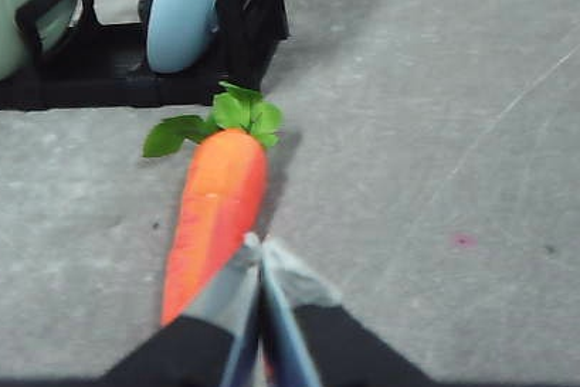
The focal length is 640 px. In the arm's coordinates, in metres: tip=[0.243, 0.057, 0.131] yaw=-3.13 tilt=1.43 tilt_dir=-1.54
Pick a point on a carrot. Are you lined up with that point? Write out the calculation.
Carrot: at (216, 211)
Where the gripper would land, going straight down: below the image
Gap right in the image: about -0.033 m
Gap up in the image: about 0.142 m
Image right, in the arm's axes = (cos(yaw), sin(yaw)) = (cos(-3.13), sin(-3.13)) = (-1.000, -0.012)
Image up, in the arm's axes = (-sin(yaw), cos(yaw)) = (0.012, -1.000)
Move = gap right * image right + gap up * image up = -0.033 * (-1.000, -0.012) + 0.142 * (0.012, -1.000) = (0.035, -0.142) m
New position = tip + move = (0.243, 0.057) + (0.035, -0.142) = (0.278, -0.085) m
Distance to move = sqrt(0.035^2 + (-0.142)^2) = 0.146 m
Lined up (within 0.02 m)? 0.146 >= 0.02, so no
